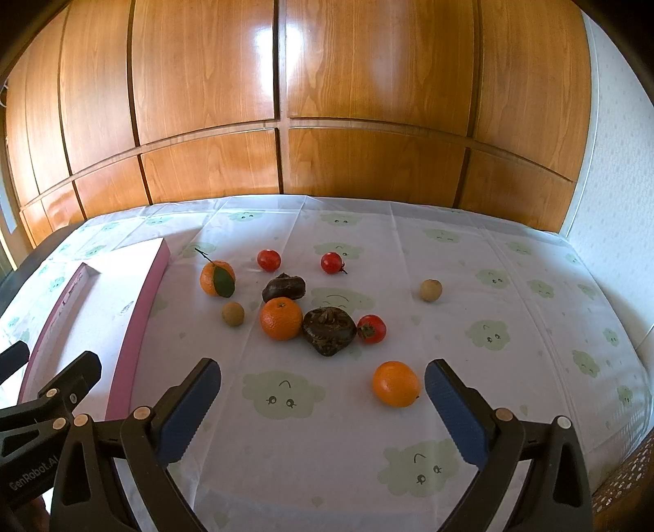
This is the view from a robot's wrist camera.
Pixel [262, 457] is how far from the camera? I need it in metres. Somewhere near 0.146 m.
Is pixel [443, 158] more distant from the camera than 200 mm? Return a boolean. true
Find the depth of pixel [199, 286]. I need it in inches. About 11.0 in from the camera.
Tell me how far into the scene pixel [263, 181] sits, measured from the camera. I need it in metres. Looks like 0.493 m.
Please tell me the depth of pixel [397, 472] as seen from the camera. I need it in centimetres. I'd say 13.8 cm.
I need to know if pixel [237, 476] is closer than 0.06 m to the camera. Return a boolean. false
